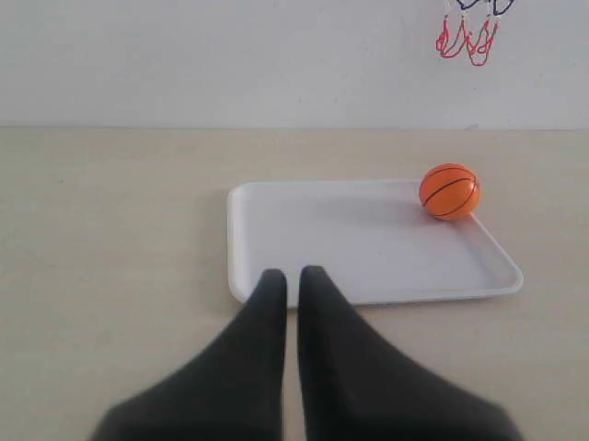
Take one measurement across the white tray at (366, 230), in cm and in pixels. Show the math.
Physical size ≈ 26.4 cm
Edges: (229, 245), (496, 241)
Size in pixels = √((496 − 229)² + (245 − 241)²) = 267 px
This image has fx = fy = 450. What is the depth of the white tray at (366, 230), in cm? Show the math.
Distance from the camera = focal length × physical size / size in pixels = 450 × 26.4 / 267 = 44.5 cm
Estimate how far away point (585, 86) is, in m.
0.692
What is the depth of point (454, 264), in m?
0.425
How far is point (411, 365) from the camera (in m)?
0.072
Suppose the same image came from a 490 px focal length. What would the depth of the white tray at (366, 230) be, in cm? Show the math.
Distance from the camera = focal length × physical size / size in pixels = 490 × 26.4 / 267 = 48.4 cm
